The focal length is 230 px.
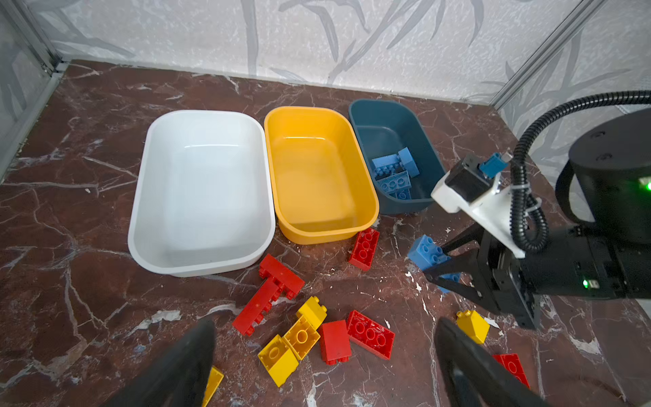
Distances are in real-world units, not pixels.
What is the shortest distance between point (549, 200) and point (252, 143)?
735mm

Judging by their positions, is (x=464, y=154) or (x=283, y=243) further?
(x=464, y=154)

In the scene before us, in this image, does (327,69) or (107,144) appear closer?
(107,144)

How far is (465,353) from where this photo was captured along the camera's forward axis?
0.074 metres

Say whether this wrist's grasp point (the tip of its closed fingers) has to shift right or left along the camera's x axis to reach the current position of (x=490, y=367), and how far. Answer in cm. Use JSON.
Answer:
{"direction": "right", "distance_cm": 4.9}

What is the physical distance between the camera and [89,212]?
320 millimetres

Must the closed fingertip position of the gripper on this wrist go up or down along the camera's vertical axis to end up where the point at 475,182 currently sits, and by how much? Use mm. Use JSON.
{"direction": "up", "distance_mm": 67}

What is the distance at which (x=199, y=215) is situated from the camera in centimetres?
35.1

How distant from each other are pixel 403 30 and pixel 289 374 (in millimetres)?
698

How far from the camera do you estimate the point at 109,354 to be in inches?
10.02

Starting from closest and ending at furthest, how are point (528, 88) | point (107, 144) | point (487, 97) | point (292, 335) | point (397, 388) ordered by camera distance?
point (292, 335)
point (397, 388)
point (107, 144)
point (528, 88)
point (487, 97)

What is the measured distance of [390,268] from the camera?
1.266ft

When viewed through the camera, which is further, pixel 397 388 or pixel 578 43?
pixel 578 43

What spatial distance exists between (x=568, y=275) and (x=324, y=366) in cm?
26.9

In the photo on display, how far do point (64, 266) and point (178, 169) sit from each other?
178 millimetres

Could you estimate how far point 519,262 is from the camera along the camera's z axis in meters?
0.211

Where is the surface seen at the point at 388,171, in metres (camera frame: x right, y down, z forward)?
(0.133, -0.060, 0.477)

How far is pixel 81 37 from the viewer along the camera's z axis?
0.452 m

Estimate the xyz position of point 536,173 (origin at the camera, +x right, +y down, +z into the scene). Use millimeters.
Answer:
(590, -76, 632)

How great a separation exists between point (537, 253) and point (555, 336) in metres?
0.342

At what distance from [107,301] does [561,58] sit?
111.0cm

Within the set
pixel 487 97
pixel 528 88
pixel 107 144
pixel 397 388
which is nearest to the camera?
pixel 397 388

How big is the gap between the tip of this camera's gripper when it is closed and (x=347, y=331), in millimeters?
240

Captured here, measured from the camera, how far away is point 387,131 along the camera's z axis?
1.815 feet

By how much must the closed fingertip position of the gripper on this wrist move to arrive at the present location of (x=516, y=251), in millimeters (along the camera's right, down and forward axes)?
(171, -10, 108)

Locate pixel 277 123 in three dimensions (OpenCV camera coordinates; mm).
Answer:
(-88, -138, 428)

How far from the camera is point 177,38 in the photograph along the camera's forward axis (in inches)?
19.09
